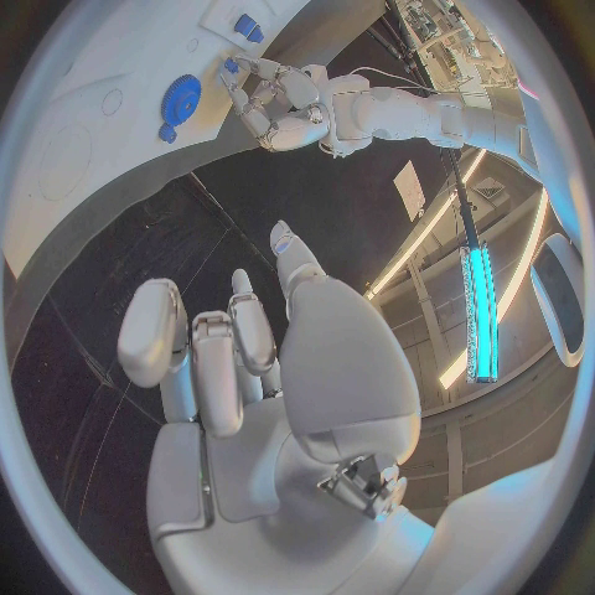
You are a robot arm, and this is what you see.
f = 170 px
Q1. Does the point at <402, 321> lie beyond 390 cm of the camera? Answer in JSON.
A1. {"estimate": false}

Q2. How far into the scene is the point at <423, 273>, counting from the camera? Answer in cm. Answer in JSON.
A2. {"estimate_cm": 242.3}

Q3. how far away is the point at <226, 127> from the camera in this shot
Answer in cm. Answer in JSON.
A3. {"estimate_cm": 28.3}

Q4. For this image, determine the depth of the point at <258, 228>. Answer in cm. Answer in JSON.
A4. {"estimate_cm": 91.9}

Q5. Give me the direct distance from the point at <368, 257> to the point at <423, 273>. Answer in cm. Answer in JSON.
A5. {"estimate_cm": 224.2}

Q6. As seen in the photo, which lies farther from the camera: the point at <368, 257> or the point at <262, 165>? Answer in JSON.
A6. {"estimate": "point at <368, 257>"}

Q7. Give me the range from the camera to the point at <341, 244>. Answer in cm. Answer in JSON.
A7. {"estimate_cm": 102.2}

